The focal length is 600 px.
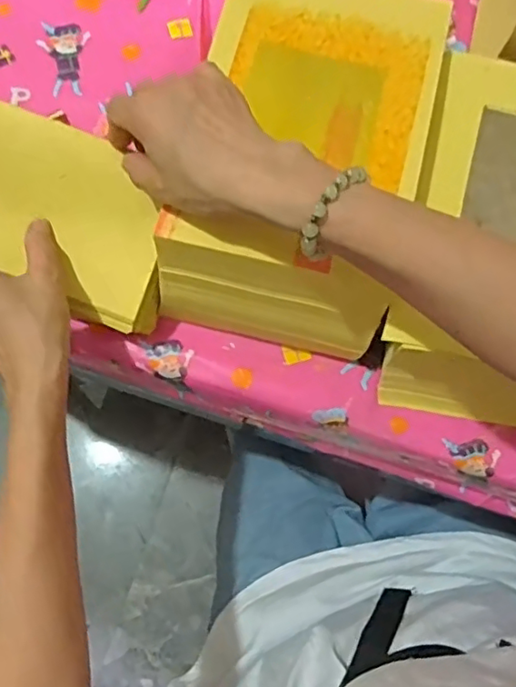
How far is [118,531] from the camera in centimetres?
112.4

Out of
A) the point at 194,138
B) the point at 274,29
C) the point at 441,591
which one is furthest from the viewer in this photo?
the point at 441,591

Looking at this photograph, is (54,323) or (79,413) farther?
(79,413)

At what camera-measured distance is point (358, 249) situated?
321 millimetres

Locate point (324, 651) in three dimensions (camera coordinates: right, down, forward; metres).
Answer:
(0.053, 0.242, 0.458)

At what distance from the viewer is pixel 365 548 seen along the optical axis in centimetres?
60.4

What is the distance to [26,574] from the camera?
0.319 m

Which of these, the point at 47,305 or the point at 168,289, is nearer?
the point at 47,305

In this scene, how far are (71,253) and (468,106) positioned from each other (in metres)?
0.302

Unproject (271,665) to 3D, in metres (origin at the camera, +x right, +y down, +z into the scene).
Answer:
(0.011, 0.273, 0.491)

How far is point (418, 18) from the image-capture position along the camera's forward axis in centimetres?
43.7

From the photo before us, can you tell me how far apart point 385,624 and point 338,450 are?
0.145m

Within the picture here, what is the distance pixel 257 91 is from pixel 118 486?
35.33 inches

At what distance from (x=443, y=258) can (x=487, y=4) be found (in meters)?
0.374

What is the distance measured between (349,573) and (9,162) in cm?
46.2

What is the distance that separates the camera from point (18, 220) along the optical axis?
1.439 feet

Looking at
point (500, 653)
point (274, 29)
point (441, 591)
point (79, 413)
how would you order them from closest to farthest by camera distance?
point (500, 653) → point (274, 29) → point (441, 591) → point (79, 413)

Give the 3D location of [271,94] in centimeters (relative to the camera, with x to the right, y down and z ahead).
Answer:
(0.9, -16.7, 42.2)

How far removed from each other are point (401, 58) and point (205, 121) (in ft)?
0.533

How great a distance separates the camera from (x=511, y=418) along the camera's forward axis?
459mm

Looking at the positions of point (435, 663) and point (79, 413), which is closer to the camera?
point (435, 663)

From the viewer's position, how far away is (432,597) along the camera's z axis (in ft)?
1.684

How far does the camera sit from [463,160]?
435 millimetres
